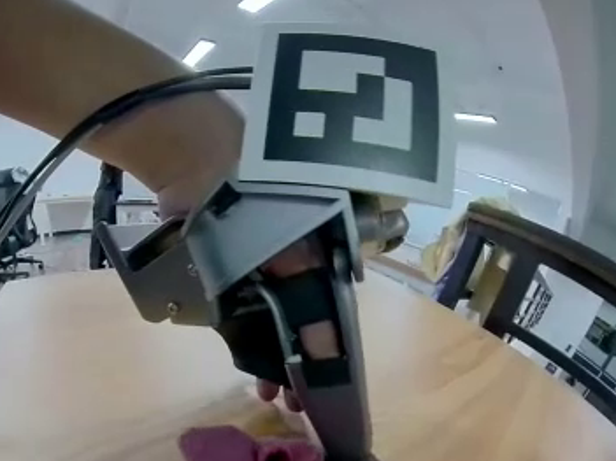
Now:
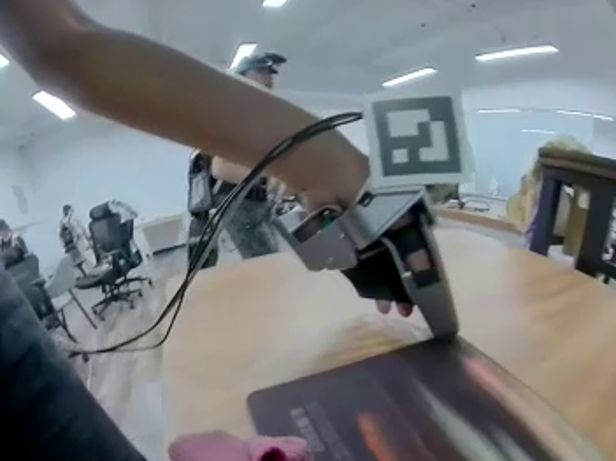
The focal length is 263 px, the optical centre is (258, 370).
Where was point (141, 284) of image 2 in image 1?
[30, 267]
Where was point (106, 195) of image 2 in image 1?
[16, 160]
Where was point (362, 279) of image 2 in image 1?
[241, 344]
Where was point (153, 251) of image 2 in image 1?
[53, 231]
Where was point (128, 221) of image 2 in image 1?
[31, 194]
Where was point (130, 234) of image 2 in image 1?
[30, 208]
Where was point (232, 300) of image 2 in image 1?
[61, 335]
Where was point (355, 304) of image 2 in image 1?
[228, 369]
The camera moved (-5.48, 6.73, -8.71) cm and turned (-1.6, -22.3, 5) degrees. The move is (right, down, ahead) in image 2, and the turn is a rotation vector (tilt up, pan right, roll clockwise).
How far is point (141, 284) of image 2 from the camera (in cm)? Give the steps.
In image 1: (30, 267)
Lens distortion: too large to triangulate
Estimated depth ~ 293.2 cm
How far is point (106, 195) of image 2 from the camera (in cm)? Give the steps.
In image 1: (16, 160)
Lens distortion: too large to triangulate
Estimated depth ~ 303.3 cm
